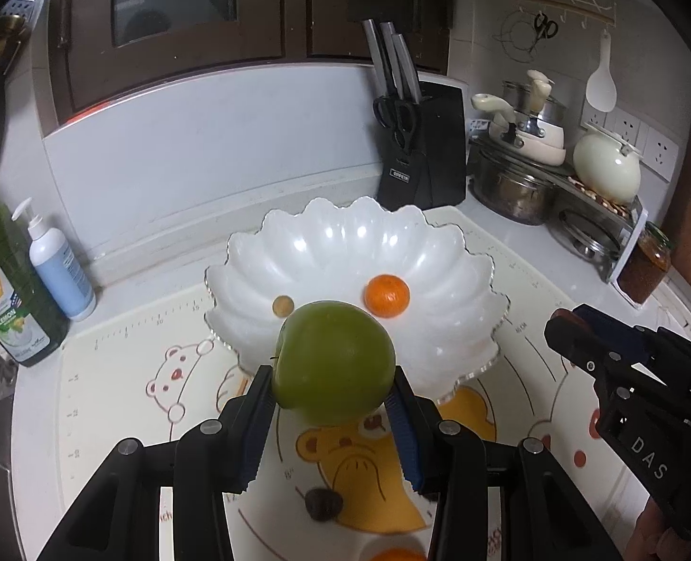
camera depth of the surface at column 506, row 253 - 42.8 cm
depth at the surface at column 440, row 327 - 29.0 cm
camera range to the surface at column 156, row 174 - 31.7 cm
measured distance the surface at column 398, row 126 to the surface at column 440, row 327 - 30.5 cm
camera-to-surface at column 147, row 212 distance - 33.8 cm
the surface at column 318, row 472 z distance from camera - 18.9 cm
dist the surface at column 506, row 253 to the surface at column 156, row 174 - 54.0 cm
